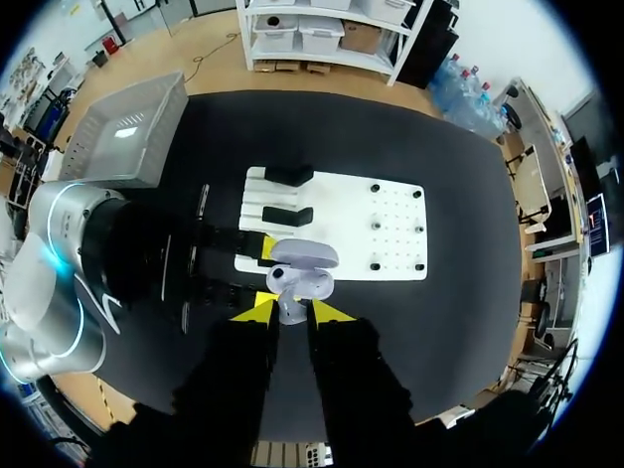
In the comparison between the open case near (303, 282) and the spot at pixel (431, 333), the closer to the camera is the open case near (303, 282).
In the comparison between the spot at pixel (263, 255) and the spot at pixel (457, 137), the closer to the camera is the spot at pixel (263, 255).
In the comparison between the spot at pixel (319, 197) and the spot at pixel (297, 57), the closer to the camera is the spot at pixel (319, 197).
